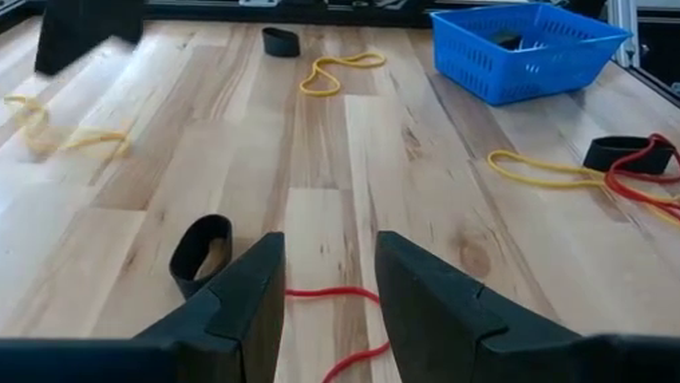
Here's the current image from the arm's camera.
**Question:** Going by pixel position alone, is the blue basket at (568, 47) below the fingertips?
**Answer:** no

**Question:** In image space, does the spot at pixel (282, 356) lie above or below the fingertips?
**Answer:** below

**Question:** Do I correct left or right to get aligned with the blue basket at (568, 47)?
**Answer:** right

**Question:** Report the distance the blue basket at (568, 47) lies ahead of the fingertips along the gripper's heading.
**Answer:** roughly 295 millimetres

